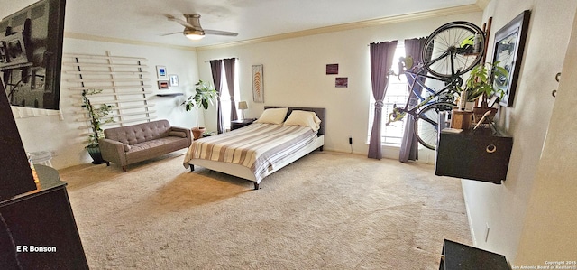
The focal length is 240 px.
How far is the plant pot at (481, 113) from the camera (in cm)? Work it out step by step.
Edge pixels: (472, 112), (497, 112)
Actual span: about 17.0 cm
Span in pixels = 497 - 472 = 25 px
Depth = focal length * actual span / span in pixels = 240 * 17.0 / 25 = 163.2 cm
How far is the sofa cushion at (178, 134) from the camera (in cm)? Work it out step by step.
Edge pixels: (168, 133), (186, 135)
Actual span: about 37.6 cm
Span in pixels = sqrt((186 - 168)^2 + (135 - 133)^2) = 18 px
Depth = focal length * actual span / span in pixels = 240 * 37.6 / 18 = 501.3 cm
